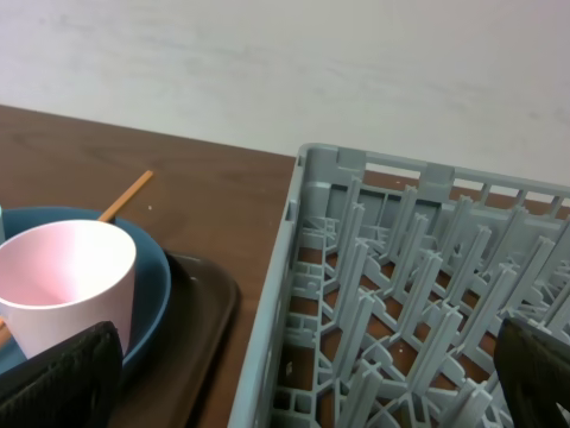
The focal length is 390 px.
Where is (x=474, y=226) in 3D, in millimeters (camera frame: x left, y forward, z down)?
(-197, 392, 13)

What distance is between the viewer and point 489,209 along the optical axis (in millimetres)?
392

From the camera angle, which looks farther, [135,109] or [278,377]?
[135,109]

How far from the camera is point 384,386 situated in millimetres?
256

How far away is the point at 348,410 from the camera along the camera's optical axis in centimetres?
20.2

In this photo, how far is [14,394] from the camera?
64 mm

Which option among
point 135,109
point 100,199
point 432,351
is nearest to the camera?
point 432,351

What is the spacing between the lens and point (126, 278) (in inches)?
8.68

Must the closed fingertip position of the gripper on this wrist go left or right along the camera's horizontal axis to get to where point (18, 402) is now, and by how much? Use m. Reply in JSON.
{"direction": "left", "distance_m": 0.047}

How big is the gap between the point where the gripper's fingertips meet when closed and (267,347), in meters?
0.091

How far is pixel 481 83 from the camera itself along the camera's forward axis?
49.8cm

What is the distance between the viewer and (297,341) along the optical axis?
0.938 feet

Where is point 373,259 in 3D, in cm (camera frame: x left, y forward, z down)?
(-8.7, 37.7, 4.5)

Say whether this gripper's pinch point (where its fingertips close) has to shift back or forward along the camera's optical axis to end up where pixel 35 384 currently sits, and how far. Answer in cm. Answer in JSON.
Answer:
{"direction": "back", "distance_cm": 2.7}

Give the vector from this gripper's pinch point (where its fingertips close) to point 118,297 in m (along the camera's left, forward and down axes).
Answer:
(0.096, 0.123, 0.012)

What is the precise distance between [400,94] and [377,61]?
0.056 m

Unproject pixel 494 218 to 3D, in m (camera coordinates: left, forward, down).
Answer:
(-0.216, 0.388, 0.004)

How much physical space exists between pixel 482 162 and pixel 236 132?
0.365 m

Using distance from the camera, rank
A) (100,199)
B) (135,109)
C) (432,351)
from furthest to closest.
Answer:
(135,109), (100,199), (432,351)

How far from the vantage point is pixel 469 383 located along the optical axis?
0.252m

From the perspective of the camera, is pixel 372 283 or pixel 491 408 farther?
pixel 372 283

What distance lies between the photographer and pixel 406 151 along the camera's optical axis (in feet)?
1.829

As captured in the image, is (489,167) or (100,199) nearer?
(100,199)

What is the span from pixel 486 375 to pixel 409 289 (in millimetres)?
95

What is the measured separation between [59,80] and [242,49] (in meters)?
0.287

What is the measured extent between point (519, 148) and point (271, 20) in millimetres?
386

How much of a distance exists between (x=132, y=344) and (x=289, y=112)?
390 millimetres
